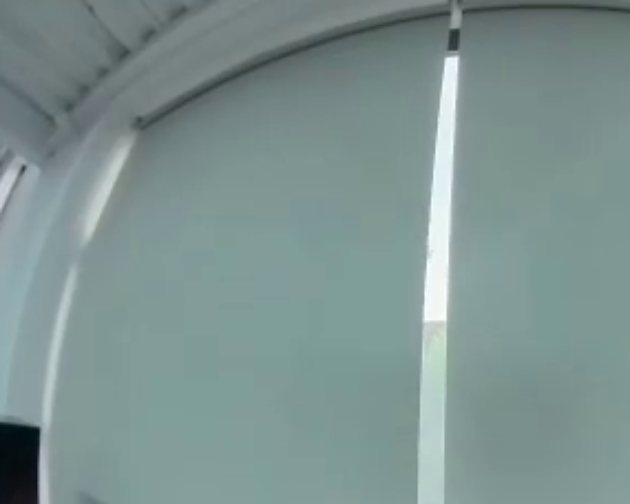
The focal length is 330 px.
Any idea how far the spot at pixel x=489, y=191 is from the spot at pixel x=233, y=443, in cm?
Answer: approx. 85.1 cm
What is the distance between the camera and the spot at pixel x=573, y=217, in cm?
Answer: approx. 58.3 cm
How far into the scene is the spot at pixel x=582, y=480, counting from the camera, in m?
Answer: approx. 0.337 m
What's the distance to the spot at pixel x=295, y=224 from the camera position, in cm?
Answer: approx. 97.9 cm
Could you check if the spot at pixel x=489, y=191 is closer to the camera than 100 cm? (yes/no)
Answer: yes
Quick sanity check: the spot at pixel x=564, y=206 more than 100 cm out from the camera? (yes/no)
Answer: no
